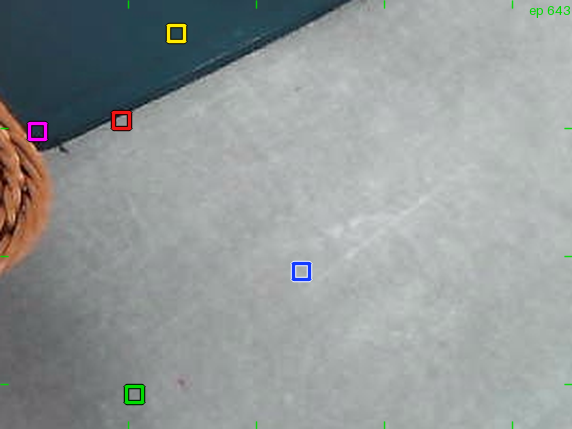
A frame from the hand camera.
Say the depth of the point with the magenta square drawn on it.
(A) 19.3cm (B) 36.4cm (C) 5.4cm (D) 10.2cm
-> (B) 36.4cm
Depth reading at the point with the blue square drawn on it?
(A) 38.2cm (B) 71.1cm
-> (A) 38.2cm
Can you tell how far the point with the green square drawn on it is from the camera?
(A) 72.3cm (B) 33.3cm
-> (B) 33.3cm
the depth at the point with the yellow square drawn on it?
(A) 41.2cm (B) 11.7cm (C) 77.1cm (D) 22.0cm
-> (A) 41.2cm
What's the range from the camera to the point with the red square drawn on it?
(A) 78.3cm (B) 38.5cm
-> (B) 38.5cm
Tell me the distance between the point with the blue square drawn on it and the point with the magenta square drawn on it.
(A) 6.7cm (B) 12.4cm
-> (B) 12.4cm
